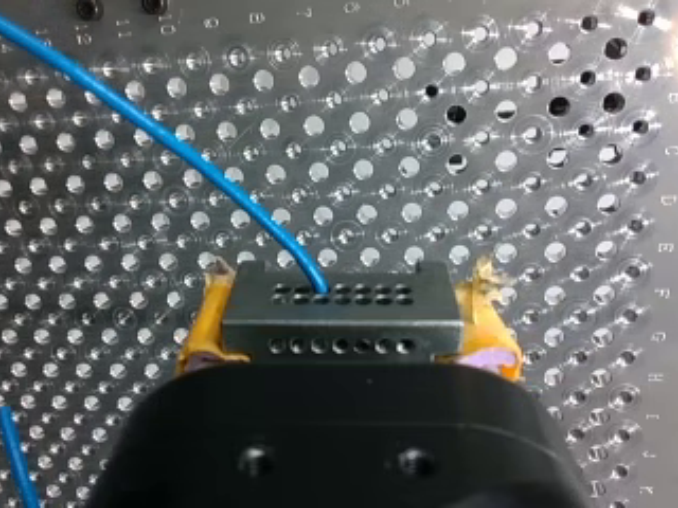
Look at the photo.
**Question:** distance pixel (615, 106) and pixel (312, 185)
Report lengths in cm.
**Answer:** 12.9

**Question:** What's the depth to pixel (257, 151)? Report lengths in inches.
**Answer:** 11.3

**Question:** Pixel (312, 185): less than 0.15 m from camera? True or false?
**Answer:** False.

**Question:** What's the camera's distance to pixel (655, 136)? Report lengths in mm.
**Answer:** 253

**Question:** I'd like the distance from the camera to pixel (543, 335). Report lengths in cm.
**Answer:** 28.9

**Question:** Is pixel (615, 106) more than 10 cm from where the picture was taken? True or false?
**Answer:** True.

